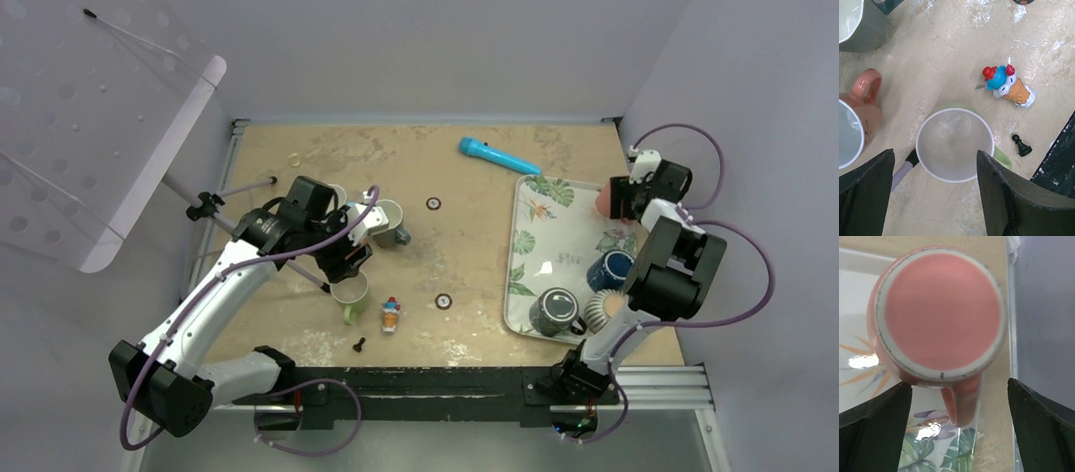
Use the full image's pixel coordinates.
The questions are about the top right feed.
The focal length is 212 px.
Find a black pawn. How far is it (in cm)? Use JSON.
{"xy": [1021, 145], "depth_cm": 30.6}
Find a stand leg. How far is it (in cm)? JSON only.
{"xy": [904, 167], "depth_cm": 29.6}
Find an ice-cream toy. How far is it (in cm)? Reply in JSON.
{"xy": [1007, 86], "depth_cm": 26.2}
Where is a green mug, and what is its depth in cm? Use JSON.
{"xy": [954, 145], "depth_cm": 31.8}
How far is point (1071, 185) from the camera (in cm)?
32.6
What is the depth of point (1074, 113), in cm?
30.5
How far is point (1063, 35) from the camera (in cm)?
28.4
